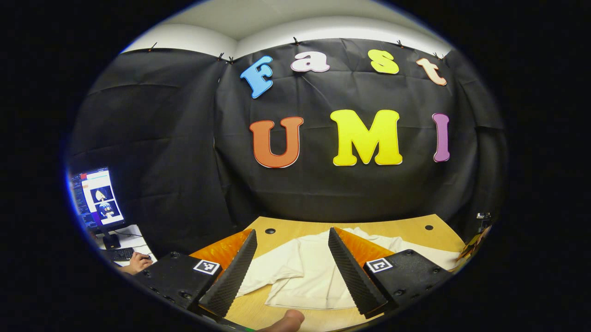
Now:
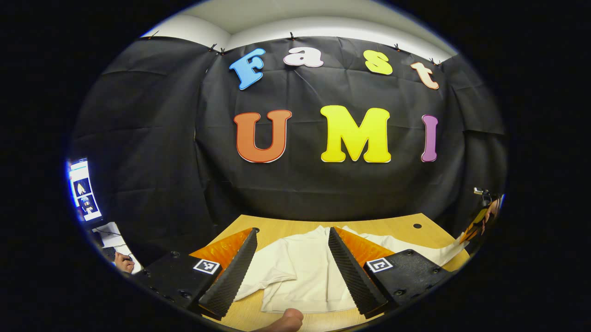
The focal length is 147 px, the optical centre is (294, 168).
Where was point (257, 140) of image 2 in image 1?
[272, 147]
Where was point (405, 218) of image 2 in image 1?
[417, 220]
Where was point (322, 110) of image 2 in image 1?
[332, 116]
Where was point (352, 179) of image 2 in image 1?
[365, 181]
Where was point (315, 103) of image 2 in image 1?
[324, 109]
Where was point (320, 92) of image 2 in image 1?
[329, 97]
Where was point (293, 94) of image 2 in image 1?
[303, 100]
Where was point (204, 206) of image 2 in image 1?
[225, 209]
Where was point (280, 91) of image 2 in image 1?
[291, 98]
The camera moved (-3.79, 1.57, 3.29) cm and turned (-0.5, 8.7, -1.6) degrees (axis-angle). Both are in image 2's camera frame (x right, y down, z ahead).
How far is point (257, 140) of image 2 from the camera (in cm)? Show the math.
Match in image 1: (272, 147)
Lens distortion: small
Without the rotation = (272, 147) rotated by (0.5, -8.7, 1.6) degrees = (249, 144)
Shift in x = 249 - 257 = -8 px, too small to triangulate
Depth ≈ 66.4 cm
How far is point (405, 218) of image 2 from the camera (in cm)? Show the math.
Match in image 1: (417, 220)
Lens distortion: too large to triangulate
Depth ≈ 57.7 cm
